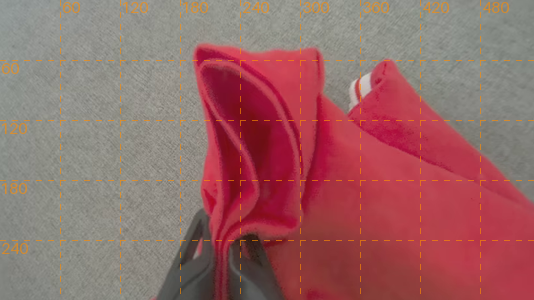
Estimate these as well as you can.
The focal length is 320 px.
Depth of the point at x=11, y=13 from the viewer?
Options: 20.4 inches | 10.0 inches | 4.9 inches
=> 10.0 inches
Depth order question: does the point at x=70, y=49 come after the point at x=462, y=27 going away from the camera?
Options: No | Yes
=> Yes
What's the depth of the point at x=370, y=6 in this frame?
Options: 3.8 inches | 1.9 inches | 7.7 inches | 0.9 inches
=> 7.7 inches
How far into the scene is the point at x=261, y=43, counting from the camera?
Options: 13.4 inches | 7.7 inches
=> 7.7 inches
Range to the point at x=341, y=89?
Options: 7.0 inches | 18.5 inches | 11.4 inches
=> 7.0 inches
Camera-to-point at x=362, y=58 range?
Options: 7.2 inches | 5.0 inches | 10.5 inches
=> 7.2 inches
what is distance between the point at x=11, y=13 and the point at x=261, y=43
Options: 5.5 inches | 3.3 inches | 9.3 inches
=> 9.3 inches
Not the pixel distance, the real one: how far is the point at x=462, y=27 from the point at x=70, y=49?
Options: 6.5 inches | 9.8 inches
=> 9.8 inches
